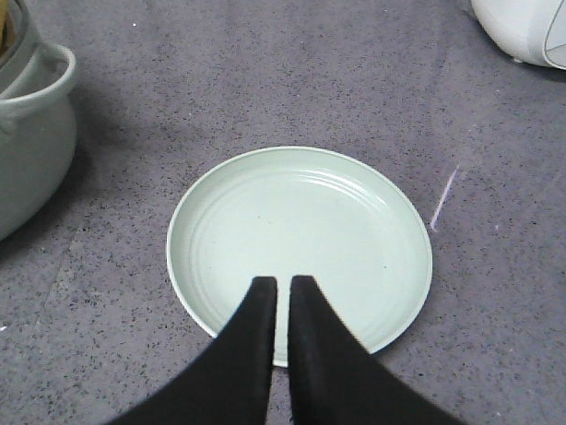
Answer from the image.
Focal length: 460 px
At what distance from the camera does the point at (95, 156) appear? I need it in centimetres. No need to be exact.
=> 43
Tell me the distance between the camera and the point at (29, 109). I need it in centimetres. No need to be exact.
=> 29
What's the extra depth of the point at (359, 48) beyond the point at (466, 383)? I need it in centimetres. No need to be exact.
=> 26
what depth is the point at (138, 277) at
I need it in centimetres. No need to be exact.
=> 35
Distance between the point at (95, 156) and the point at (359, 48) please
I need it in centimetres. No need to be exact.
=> 34
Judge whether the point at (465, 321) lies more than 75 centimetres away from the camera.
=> nope
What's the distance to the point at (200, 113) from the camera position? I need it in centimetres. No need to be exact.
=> 47
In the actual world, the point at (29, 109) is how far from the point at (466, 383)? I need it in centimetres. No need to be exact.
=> 34
